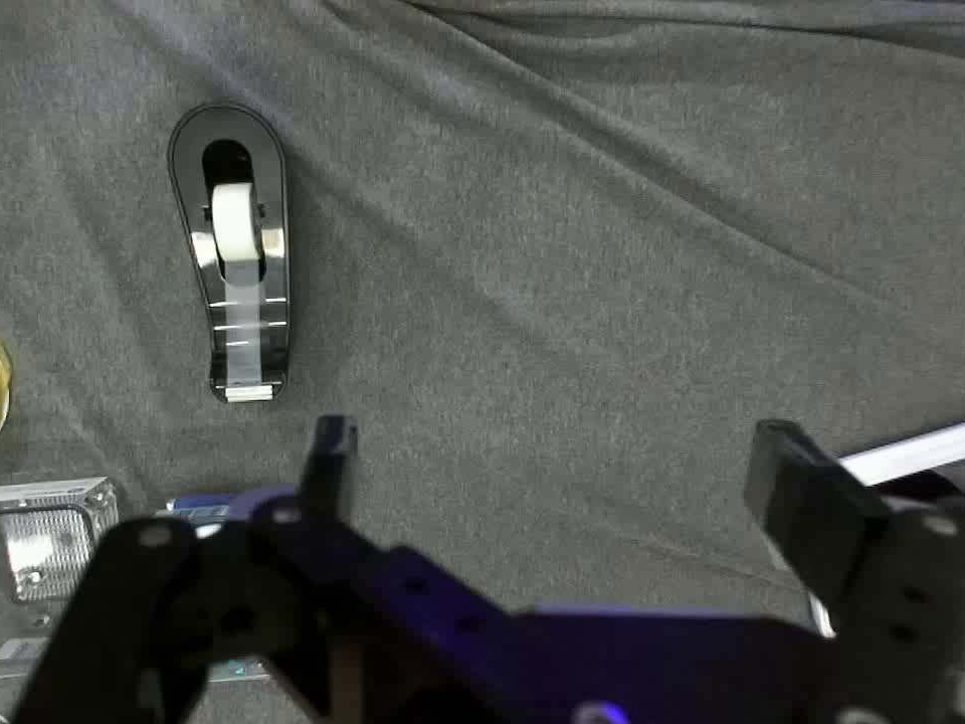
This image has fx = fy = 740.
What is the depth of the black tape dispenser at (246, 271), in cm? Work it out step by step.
True size: about 16.3 cm
Edge pixels: (215, 105), (271, 398)
Size in pixels = sqrt((271 - 215)^2 + (398 - 105)^2) = 298 px
Distance from the camera = focal length * true size / size in pixels = 740 * 16.3 / 298 = 40.5 cm
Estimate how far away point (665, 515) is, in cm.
51.4
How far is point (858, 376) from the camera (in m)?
0.502
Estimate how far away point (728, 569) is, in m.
0.526
